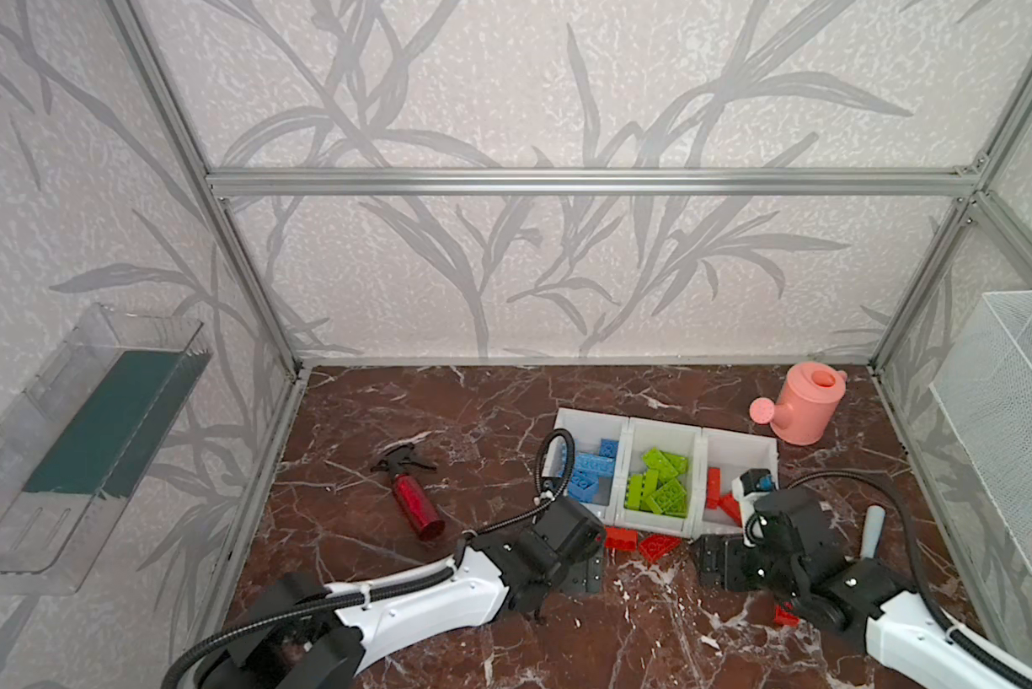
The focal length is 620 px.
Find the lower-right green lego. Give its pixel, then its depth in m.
(651, 502), 0.968 m
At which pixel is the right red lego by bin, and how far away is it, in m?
(653, 548), 0.953 m
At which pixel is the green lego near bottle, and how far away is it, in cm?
(635, 483), 101.3 cm
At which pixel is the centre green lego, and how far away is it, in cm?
(671, 498), 98.2 cm
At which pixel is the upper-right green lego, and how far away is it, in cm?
(655, 459), 105.8 cm
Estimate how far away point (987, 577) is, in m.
0.981
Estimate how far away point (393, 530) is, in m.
0.995
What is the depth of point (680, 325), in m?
1.215
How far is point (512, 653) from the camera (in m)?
0.872
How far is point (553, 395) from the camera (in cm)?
118.5
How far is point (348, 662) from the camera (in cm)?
43.7
